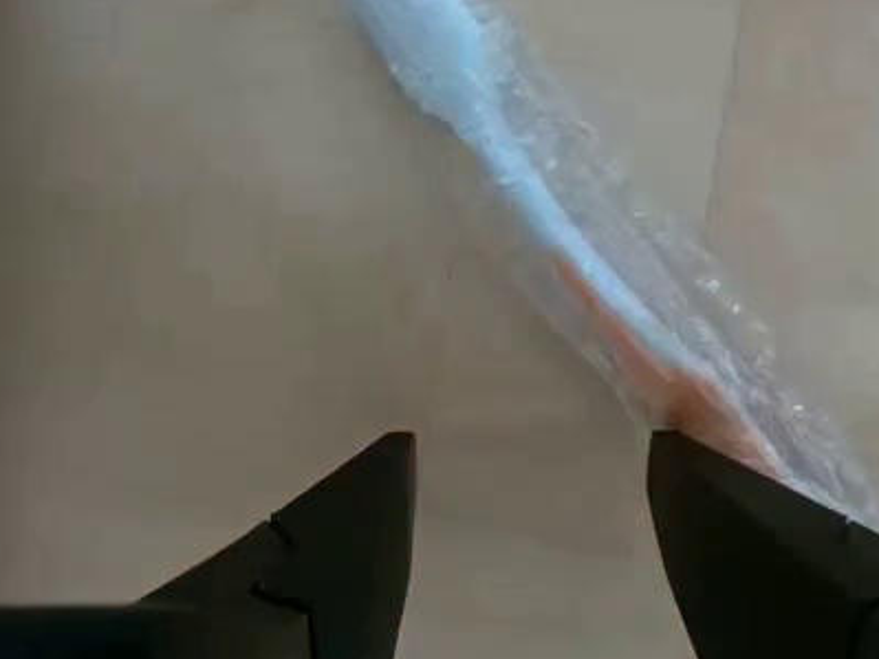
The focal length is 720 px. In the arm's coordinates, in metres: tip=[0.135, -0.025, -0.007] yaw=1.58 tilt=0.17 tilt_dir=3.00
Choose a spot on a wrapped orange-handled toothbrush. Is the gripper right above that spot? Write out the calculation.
Wrapped orange-handled toothbrush: at (635, 336)
Where the gripper would land: (520, 426)
Gap right in the picture ~ 0.019 m
Gap up in the picture ~ 0.016 m
Picture right, in the arm's axes = (cos(yaw), sin(yaw)) = (cos(1.58), sin(1.58)) = (-0.009, 1.000)
Picture up, in the arm's axes = (-sin(yaw), cos(yaw)) = (-1.000, -0.009)
Move = gap right * picture right + gap up * picture up = 0.019 * (-0.009, 1.000) + 0.016 * (-1.000, -0.009) = (-0.016, 0.019) m
Target = tip + move = (0.135, -0.025) + (-0.016, 0.019) = (0.119, -0.006) m
Length of the move = sqrt((-0.016)**2 + 0.019**2) = 0.025 m
Lined up (within 0.02 m)? 0.025 >= 0.02, so no
